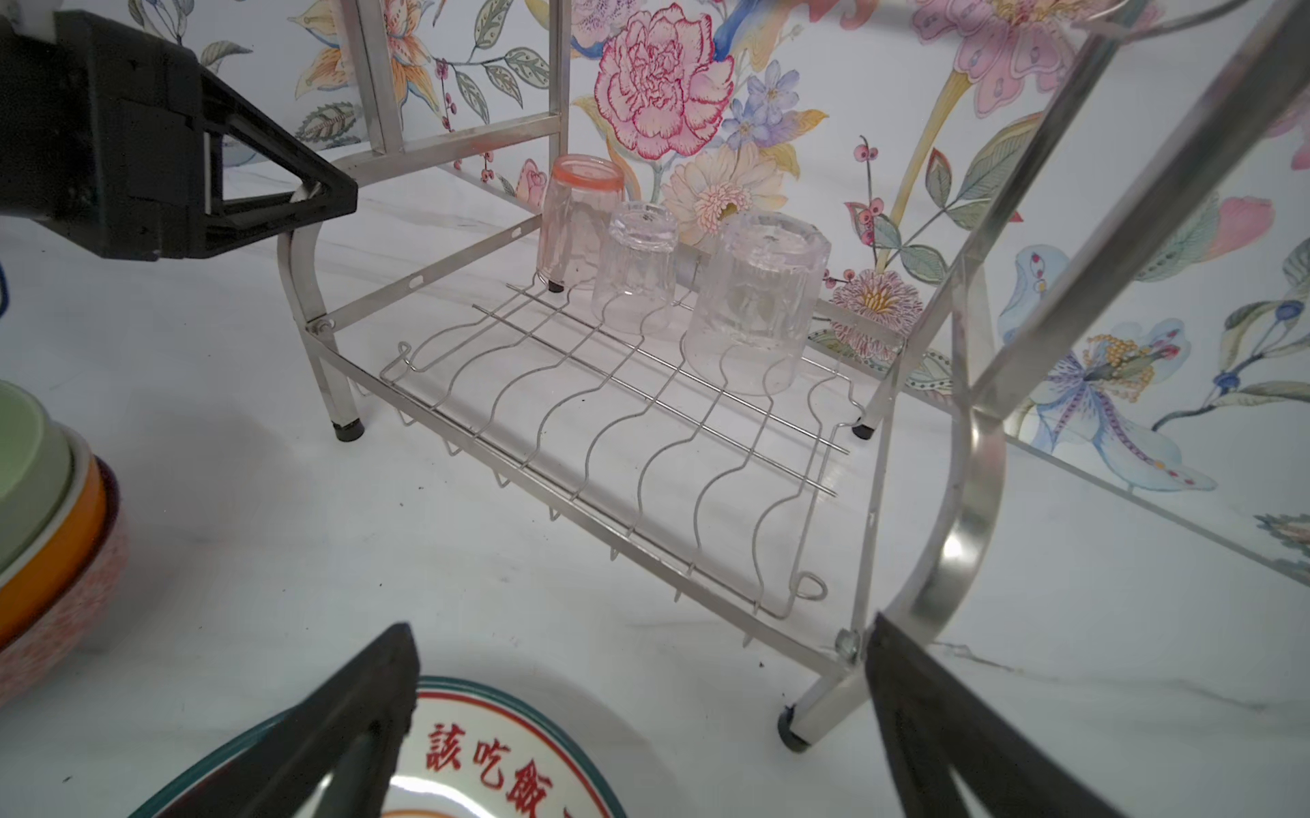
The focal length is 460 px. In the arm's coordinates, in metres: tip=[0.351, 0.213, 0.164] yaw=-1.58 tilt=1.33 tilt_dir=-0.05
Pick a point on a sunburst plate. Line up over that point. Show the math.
Sunburst plate: at (497, 765)
Going straight down, the gripper lands at: (587, 786)
Error right in the image ≈ -0.035 m
Error up in the image ≈ 0.007 m
Image right, in the arm's axes = (cos(yaw), sin(yaw)) = (cos(-1.58), sin(-1.58)) = (-0.009, -1.000)
Image up, in the arm's axes = (-sin(yaw), cos(yaw)) = (1.000, -0.009)
Move = error right × image right + error up × image up = -0.035 × (-0.009, -1.000) + 0.007 × (1.000, -0.009) = (0.007, 0.035) m
Target = tip + move = (0.351, 0.213) + (0.007, 0.035) = (0.358, 0.248) m
Distance to move = √(0.007² + 0.035²) = 0.036 m
Lined up already (within 0.02 m)? 0.036 ≥ 0.02, so no
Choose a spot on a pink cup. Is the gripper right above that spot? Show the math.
Pink cup: at (577, 220)
Going straight down, the gripper lands at: (587, 786)
Error right in the image ≈ -0.036 m
Error up in the image ≈ 0.303 m
Image right, in the arm's axes = (cos(yaw), sin(yaw)) = (cos(-1.58), sin(-1.58)) = (-0.009, -1.000)
Image up, in the arm's axes = (-sin(yaw), cos(yaw)) = (1.000, -0.009)
Move = error right × image right + error up × image up = -0.036 × (-0.009, -1.000) + 0.303 × (1.000, -0.009) = (0.303, 0.033) m
Target = tip + move = (0.351, 0.213) + (0.303, 0.033) = (0.654, 0.246) m
Distance to move = √(0.303² + 0.033²) = 0.305 m
Lined up (within 0.02 m)? 0.305 ≥ 0.02, so no
